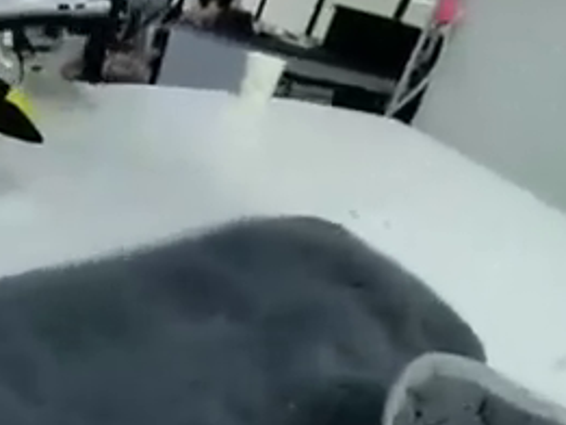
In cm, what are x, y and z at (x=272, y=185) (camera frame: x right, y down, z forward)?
(-1.1, -2.6, 44.1)

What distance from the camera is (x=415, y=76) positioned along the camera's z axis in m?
2.647

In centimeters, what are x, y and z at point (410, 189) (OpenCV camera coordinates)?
(16.1, -3.1, 57.2)

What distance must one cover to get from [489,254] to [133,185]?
346 millimetres

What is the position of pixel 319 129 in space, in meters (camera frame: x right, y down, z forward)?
(0.056, -0.137, 0.743)

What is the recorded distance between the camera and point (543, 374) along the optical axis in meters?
0.258

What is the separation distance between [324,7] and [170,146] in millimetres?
4425

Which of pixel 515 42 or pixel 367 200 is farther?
pixel 515 42

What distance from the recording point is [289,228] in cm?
26.2

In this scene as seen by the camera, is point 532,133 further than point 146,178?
Yes

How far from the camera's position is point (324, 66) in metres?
2.447

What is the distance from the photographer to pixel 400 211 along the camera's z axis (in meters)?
0.477

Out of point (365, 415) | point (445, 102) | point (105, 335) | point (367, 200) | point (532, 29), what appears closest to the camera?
point (365, 415)

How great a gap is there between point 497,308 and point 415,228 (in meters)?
0.130

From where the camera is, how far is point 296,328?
0.191 metres

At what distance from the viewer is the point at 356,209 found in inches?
17.47

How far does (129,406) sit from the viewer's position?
0.478ft

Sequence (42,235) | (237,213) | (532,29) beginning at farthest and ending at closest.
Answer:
(532,29), (237,213), (42,235)

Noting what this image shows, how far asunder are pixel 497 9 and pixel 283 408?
2.856m

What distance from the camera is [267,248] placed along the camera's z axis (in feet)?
0.790

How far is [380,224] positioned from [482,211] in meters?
0.240

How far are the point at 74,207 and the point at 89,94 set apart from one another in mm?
367

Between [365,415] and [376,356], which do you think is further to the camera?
[376,356]
